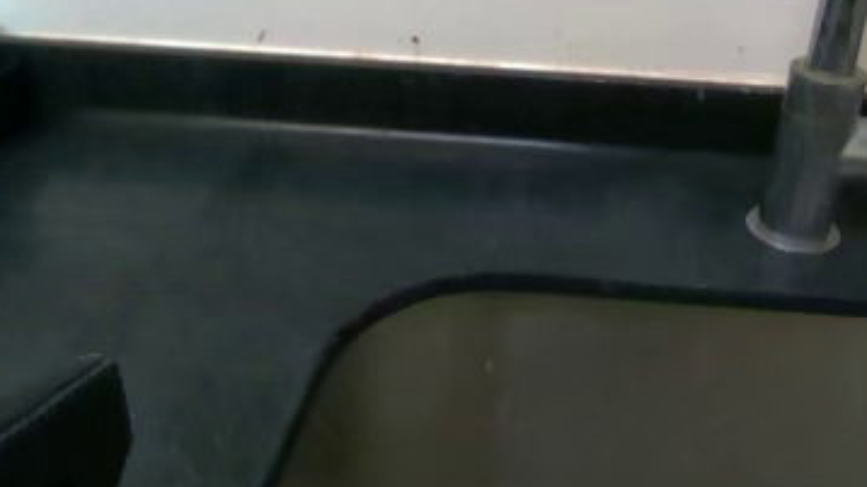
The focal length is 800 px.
Q1. In the approach direction, what's the distance between the fingertips and the faucet?
A1. Estimated 287 mm.

Q2. Which way to the faucet from the tool tip, left or right?
A2. My answer: right.

